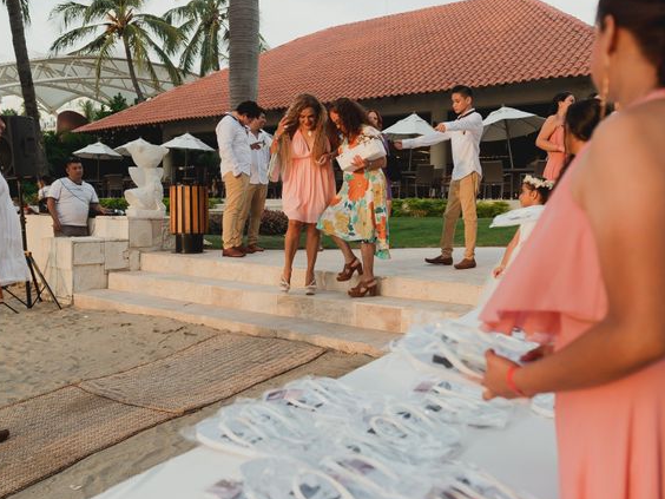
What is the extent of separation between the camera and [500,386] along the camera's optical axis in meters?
1.06

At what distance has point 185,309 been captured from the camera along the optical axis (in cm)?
672

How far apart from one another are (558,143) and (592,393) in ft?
16.4

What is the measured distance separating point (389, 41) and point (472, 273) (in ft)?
55.3

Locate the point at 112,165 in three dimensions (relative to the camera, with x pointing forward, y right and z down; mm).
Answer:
(26508, -9553, -3637)

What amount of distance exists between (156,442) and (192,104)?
64.9ft

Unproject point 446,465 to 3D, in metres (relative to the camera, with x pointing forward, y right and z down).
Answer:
(1.67, 0.31, 0.59)

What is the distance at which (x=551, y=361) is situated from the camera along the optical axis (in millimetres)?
943

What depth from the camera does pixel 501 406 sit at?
89.5 inches

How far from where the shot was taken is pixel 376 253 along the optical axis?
5735mm

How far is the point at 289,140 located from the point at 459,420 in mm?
4327

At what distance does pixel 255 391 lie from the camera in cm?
453

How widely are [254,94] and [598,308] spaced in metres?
8.34

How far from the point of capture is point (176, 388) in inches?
186

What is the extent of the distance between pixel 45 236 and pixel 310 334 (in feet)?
17.4

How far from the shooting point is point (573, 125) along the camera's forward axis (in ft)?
10.6

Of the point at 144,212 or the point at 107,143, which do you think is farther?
the point at 107,143

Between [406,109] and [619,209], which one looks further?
[406,109]

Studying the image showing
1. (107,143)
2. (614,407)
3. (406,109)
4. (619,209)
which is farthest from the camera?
(107,143)

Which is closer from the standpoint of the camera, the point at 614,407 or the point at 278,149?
the point at 614,407

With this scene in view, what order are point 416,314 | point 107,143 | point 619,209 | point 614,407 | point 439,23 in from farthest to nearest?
point 107,143 → point 439,23 → point 416,314 → point 614,407 → point 619,209

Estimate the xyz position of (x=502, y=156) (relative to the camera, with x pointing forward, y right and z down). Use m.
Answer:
(18.06, 5.01, -2.74)

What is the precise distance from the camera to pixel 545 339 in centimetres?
113
